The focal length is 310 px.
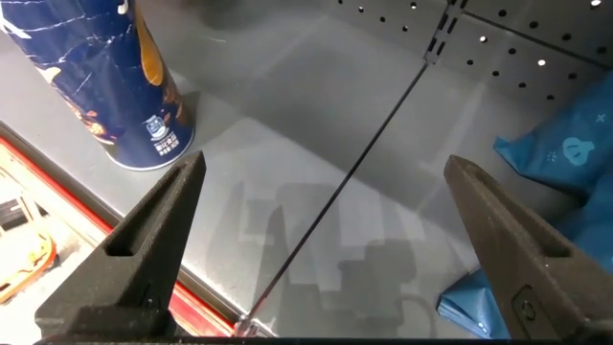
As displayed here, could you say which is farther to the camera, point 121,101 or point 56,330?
point 121,101

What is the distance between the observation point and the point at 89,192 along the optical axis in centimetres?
23.7

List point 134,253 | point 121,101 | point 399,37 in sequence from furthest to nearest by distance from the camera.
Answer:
point 399,37, point 121,101, point 134,253

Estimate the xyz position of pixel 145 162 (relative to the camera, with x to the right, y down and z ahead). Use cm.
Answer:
(-12.1, -0.7, 23.7)

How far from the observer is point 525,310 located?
8.1 centimetres

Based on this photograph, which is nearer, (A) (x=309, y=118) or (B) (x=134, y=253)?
(B) (x=134, y=253)

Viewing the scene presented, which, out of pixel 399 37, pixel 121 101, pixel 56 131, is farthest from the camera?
pixel 399 37

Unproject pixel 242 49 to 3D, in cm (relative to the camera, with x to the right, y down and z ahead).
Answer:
(-6.7, -12.8, 33.2)

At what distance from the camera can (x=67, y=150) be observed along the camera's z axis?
255 mm

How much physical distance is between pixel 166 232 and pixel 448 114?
287 millimetres

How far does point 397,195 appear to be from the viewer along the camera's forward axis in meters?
0.255

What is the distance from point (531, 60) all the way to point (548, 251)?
0.267m

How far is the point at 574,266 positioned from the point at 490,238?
0.074 feet

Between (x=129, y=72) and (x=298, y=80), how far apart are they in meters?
0.171

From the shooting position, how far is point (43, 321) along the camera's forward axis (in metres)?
0.061

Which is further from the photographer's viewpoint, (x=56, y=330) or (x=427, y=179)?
(x=427, y=179)

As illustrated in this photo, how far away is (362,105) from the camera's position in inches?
11.95

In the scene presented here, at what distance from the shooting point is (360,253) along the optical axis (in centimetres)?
22.9

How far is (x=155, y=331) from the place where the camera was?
63 millimetres

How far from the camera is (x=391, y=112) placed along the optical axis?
30.1cm

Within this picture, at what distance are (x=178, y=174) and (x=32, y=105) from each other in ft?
0.869

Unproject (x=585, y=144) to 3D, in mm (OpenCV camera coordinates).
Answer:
(193, -19, 220)

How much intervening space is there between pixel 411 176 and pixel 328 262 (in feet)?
0.338
